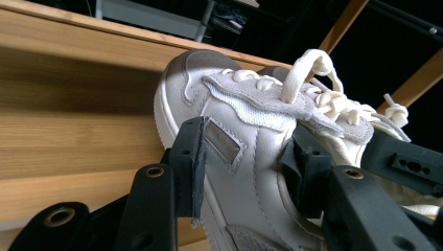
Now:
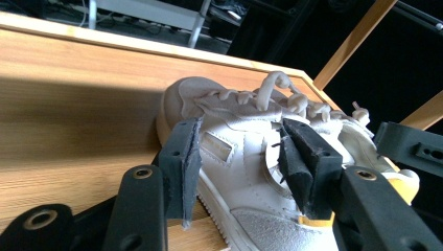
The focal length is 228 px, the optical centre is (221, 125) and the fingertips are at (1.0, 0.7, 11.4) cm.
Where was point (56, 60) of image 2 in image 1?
[53, 37]
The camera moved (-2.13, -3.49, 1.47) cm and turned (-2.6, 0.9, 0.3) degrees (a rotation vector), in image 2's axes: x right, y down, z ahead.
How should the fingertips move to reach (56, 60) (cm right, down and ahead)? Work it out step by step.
Match in image 1: (53, 37)
Lens distortion: small
With the camera's turn undone = (53, 37) rotated by (2.6, -0.9, -0.3) degrees = (44, 25)
Disparity in y = 25 − 60 = -35 px
Pixels from centre = 25 − 125 = -100 px
Depth = (focal length × move down − pixels from centre × move ahead) / disparity = (228 × (-3.49) − (-100) × 1.47) / (-35) = (-795.72 − (-147)) / (-35) = -648.72 / (-35) = 18.5 cm
Right of the camera ≈ -13.5 cm
Down from the camera ≈ -5.4 cm
From the fingertips = (right, down, depth) − fingertips = (-13.5, -5.4, 18.5) − (1.0, 0.7, 11.4) = (-14.5, -6.1, 7.1) cm
Is that point where the fingertips would close? no
